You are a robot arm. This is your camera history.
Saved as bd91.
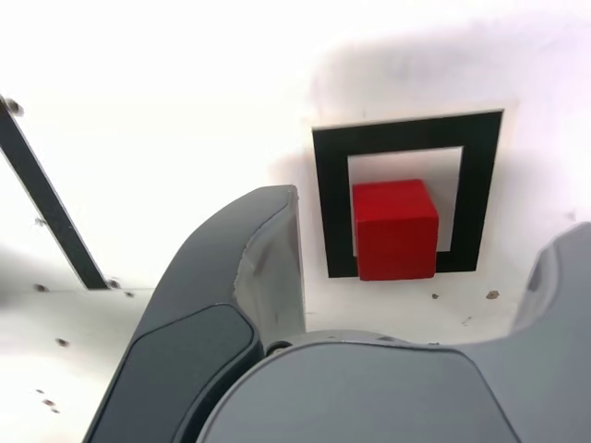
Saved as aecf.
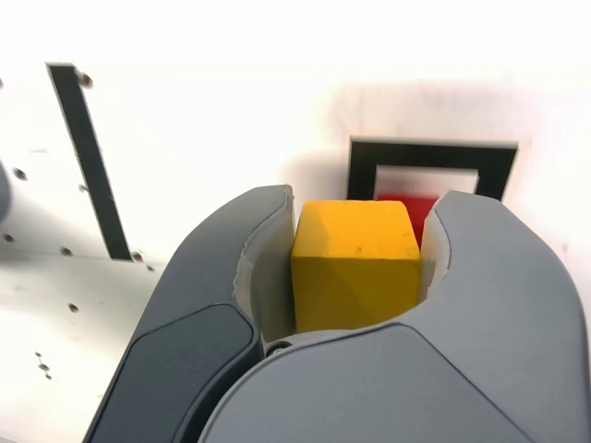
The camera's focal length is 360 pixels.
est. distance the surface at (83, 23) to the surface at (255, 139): 11.9 centimeters
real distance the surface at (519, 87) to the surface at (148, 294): 30.8 centimeters
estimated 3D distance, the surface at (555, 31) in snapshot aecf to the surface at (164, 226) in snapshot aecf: 26.6 centimeters
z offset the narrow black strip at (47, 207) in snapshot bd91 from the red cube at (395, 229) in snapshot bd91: 6.1 centimeters
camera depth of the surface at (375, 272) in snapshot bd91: 19.5 centimeters
